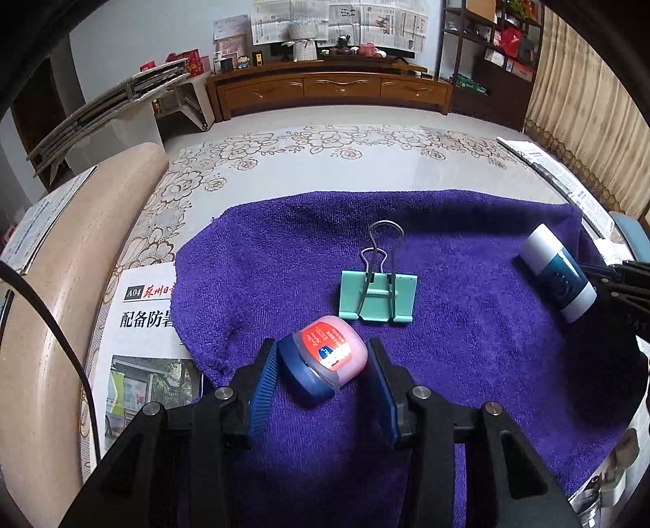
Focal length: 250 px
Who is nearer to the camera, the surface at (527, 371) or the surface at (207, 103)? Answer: the surface at (527, 371)
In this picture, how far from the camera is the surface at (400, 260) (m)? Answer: approximately 0.159 m
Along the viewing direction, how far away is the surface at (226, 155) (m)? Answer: approximately 0.270 m
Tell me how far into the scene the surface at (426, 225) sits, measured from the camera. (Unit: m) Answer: approximately 0.163 m
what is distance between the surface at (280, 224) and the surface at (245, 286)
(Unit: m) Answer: approximately 0.046 m
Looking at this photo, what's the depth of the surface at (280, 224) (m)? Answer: approximately 0.151 m
